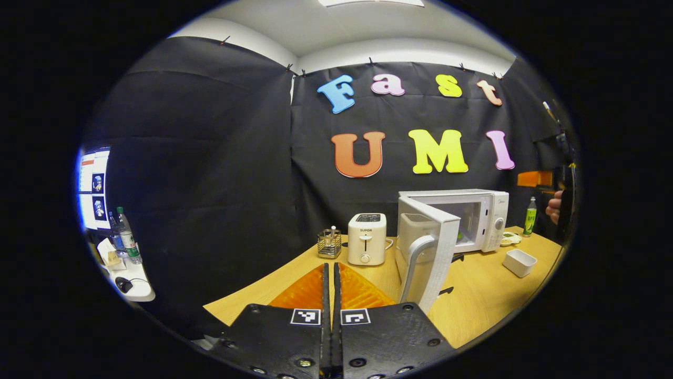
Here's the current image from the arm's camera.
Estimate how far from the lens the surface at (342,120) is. 0.936 meters
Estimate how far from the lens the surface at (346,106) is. 0.924 meters
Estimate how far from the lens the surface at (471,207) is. 0.447 meters
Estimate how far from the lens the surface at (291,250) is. 0.903 meters
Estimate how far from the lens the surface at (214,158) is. 0.595 meters
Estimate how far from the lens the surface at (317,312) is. 0.065 meters
